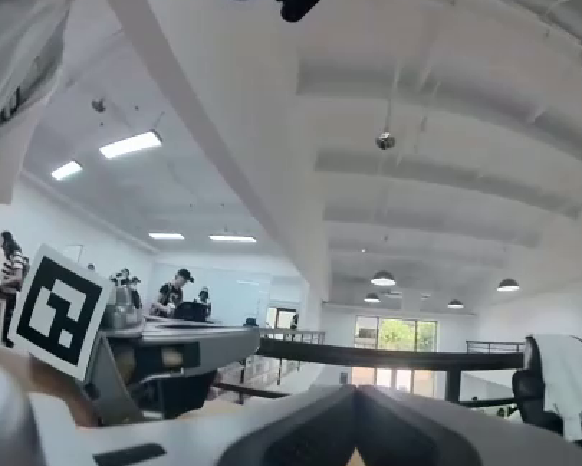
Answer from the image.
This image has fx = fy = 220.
spatial distance the surface at 173,337 to the surface at 533,416: 3.3ft.
the surface at 315,147–the surface at 329,230 distance: 7.6ft.
Euclidean distance the surface at 295,216 to the surface at 325,220: 5.8ft.
the surface at 315,147 camera range: 10.9ft.
the surface at 325,220 observed depth: 15.8ft.
the surface at 349,151 distance from viewpoint: 10.6ft.
